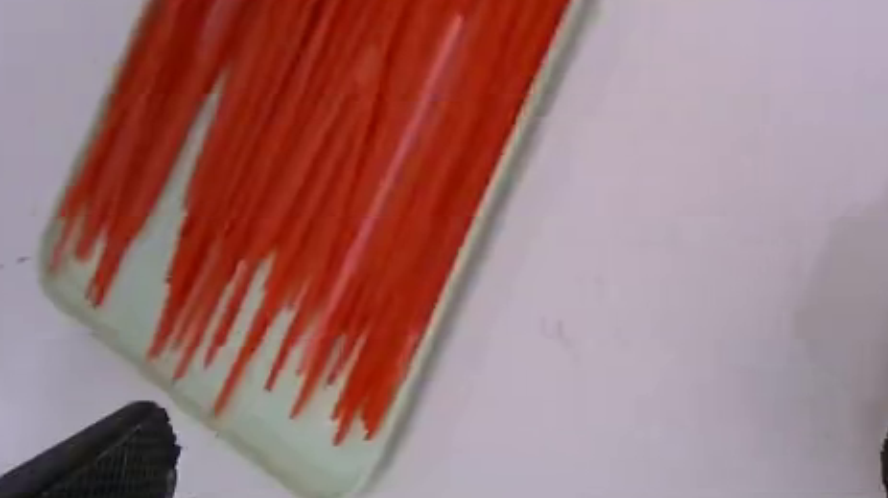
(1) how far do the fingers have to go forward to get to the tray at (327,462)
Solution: about 0.181m
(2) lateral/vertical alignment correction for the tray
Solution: left by 0.095m and down by 0.203m
